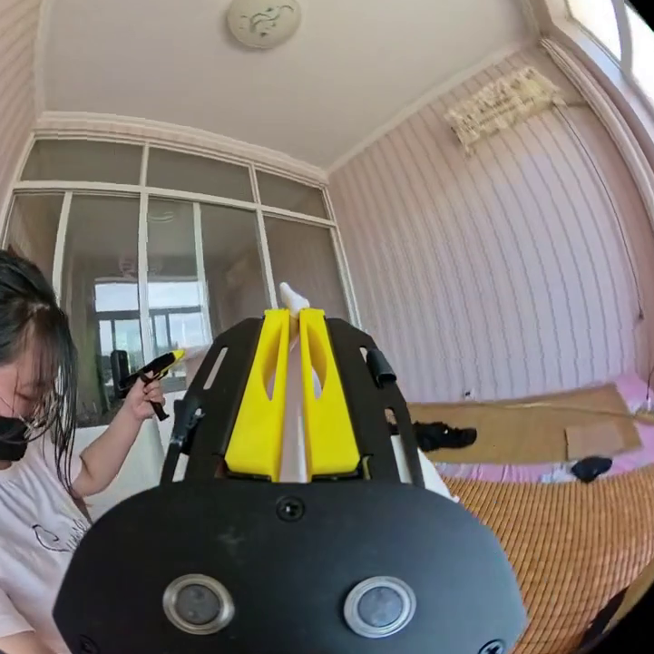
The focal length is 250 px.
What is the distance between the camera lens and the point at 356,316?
2.652m

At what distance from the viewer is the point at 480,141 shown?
155.6cm

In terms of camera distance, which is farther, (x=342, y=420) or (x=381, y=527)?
(x=342, y=420)

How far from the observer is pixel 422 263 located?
6.910ft

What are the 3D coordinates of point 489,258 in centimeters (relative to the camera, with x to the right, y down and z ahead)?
(125.3, -49.5, 170.8)

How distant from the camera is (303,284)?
2.446m

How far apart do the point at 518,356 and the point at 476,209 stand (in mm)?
1145

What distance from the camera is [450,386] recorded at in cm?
201.2

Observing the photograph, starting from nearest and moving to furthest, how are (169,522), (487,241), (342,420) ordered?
(169,522) < (342,420) < (487,241)

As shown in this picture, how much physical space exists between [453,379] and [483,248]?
1054mm

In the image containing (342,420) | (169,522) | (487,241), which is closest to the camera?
(169,522)

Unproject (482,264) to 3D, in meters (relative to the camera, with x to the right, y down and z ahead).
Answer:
(1.209, -0.455, 1.756)

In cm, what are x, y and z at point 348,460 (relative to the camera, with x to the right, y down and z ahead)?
(0.6, 3.5, 6.2)

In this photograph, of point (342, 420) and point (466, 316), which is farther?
point (466, 316)

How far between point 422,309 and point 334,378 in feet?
7.334

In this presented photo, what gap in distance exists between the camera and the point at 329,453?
0.063 meters

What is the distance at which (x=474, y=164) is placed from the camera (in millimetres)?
1643

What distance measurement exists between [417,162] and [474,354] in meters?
1.719

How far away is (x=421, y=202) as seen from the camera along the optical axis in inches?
79.96

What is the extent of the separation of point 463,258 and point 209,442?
2189 mm

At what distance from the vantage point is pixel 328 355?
9.1 centimetres

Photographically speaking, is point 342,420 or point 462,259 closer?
point 342,420
